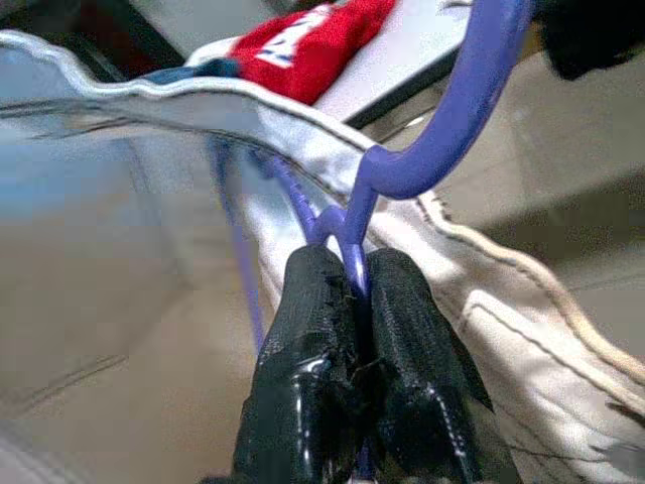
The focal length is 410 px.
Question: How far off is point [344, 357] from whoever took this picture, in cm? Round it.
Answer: 6

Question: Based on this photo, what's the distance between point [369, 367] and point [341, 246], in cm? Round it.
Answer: 3

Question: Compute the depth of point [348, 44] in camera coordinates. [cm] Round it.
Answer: 58

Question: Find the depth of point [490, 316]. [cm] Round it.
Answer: 9

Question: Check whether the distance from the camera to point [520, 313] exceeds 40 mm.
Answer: yes

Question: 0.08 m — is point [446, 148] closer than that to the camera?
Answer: yes

